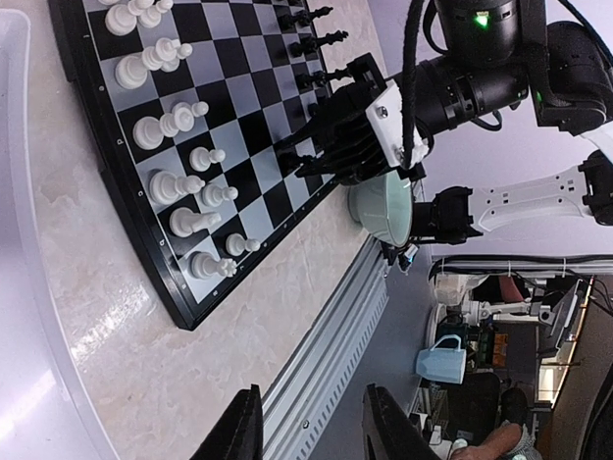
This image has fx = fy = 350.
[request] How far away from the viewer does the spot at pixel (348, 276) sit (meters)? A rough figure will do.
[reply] 0.44
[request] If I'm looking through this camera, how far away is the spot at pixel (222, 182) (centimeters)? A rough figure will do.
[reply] 23
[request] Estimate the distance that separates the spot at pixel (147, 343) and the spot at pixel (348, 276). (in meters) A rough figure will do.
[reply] 0.29
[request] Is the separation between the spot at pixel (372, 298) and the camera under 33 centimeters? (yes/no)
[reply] No.
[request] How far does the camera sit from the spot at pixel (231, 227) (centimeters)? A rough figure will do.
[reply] 24
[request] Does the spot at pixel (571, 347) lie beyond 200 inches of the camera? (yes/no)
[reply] No.
